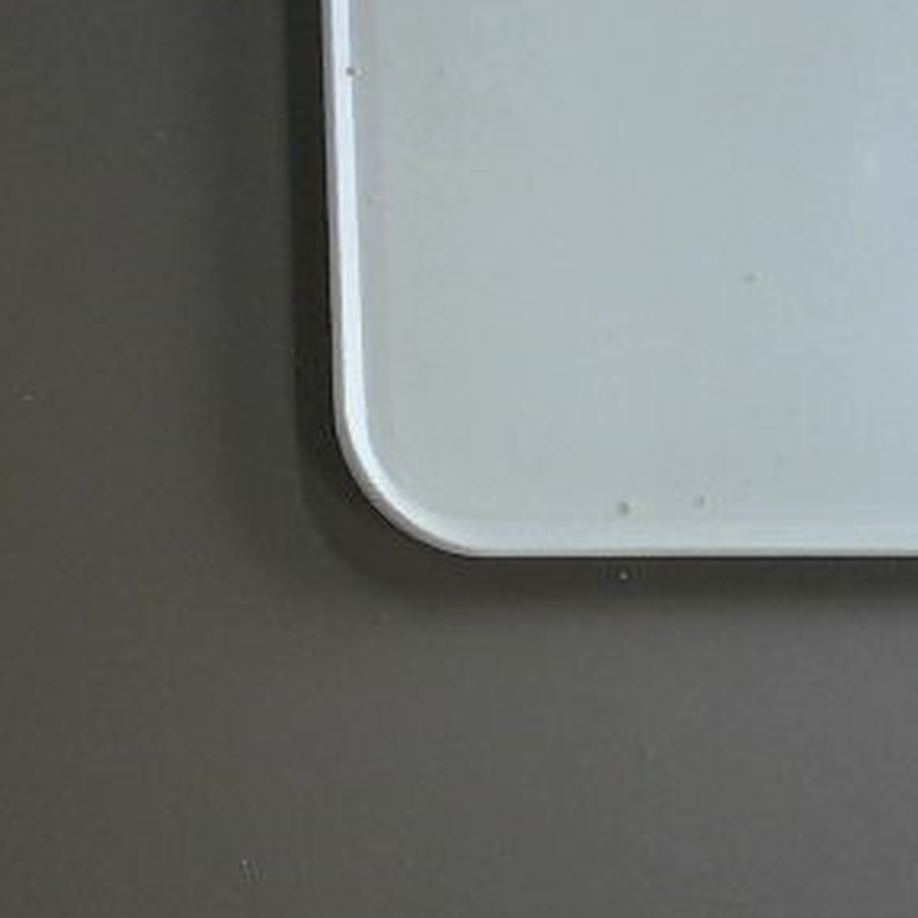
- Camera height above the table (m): 0.315
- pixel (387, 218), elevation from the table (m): 0.000
